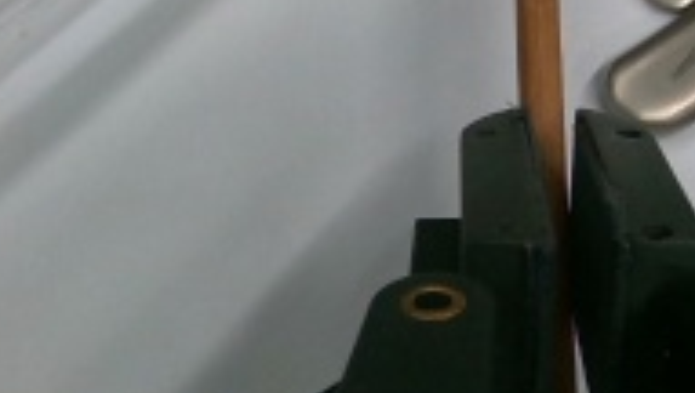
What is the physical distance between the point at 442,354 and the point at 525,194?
0.025 meters

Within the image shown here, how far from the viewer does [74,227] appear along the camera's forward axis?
14.3 cm

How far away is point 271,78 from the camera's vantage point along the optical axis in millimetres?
150

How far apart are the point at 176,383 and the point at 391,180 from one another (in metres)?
0.047

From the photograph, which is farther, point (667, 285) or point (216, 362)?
point (216, 362)

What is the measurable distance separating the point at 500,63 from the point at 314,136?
0.038m

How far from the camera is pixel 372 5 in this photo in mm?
154

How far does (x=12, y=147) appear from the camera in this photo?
5.86 inches

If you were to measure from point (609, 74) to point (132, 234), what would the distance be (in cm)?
8.8

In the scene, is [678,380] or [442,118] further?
[442,118]

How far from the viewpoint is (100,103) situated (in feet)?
0.494

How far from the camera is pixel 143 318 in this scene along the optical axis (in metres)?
0.137

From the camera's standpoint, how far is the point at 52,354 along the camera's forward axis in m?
0.136

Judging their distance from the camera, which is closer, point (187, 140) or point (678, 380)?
point (678, 380)

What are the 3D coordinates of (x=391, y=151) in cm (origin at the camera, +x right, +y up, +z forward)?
(0.8, 0.8, 14.3)

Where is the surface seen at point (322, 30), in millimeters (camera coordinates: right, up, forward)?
(-4, 32, 153)

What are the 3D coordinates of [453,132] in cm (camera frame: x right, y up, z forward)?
(2.0, 1.2, 14.4)

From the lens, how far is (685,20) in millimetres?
143

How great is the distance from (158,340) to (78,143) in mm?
39

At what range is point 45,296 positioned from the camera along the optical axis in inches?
5.48
